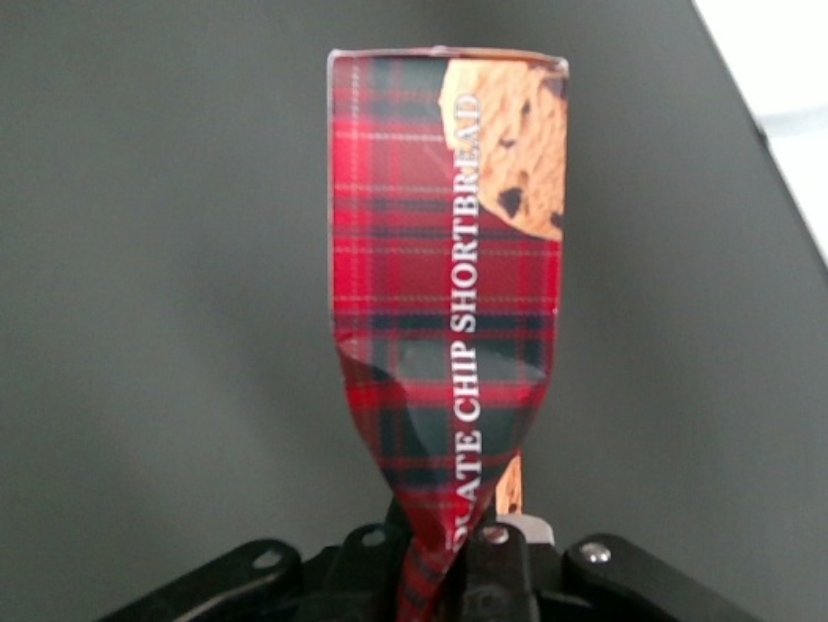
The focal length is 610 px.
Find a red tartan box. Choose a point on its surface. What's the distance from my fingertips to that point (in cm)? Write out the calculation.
Where the fingertips would meet: pixel (443, 481), depth ~ 16.3 cm
Red tartan box: pixel (446, 293), depth ~ 10.0 cm
Forward = object depth - fingertip depth = 10.0 - 16.3 = -6.3 cm
Right of the fingertips ~ 0.5 cm
Down from the fingertips ~ -5.1 cm
Total distance = sqrt(forward**2 + right**2 + down**2) = sqrt((-6.3)**2 + 0.5**2 + (-5.1)**2) = 8.1 cm
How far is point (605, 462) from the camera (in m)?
0.351
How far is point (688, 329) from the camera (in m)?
0.354
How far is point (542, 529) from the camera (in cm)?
16.5
